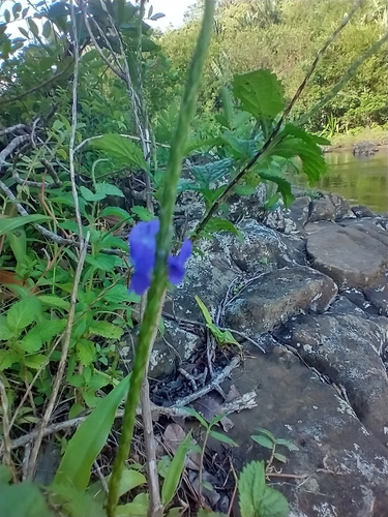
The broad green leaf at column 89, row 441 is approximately three centimetres in width.
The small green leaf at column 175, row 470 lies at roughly sixty-two centimetres from the camera.
